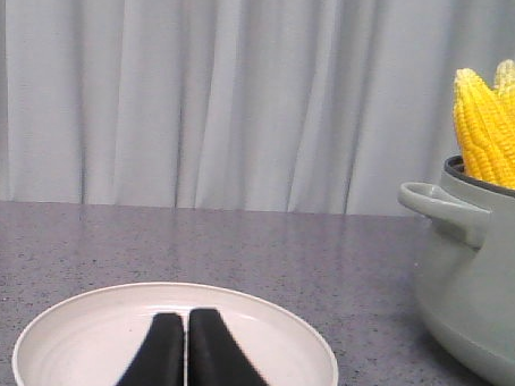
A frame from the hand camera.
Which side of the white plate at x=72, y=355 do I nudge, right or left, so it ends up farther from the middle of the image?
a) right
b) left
a
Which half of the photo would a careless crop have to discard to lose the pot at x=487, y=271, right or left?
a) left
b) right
b
